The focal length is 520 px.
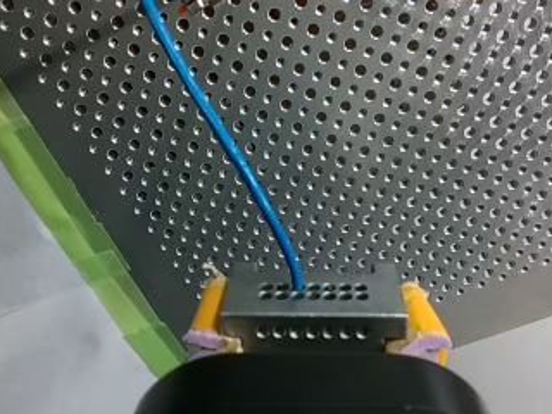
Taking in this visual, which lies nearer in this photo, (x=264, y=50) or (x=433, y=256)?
(x=264, y=50)

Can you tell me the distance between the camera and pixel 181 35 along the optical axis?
371 millimetres

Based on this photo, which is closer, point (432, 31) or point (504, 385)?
point (432, 31)

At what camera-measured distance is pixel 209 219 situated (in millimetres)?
446

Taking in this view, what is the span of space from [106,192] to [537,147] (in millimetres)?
348

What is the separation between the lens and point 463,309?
0.487 metres

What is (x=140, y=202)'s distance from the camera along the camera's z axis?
0.436 m

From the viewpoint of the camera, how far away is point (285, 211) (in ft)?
1.443

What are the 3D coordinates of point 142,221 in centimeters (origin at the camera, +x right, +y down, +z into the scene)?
(-11.2, 1.3, 44.5)

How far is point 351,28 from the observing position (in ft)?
1.199

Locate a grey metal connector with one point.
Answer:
(313, 306)

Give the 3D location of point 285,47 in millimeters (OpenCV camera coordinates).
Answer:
(7, -114, 374)

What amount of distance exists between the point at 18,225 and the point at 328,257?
26.6 centimetres

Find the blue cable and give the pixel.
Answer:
(230, 147)

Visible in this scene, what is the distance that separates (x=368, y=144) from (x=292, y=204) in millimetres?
81

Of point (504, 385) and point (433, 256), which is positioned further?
point (504, 385)

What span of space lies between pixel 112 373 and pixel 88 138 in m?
0.256

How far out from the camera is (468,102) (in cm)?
38.9

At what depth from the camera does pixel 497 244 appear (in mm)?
450
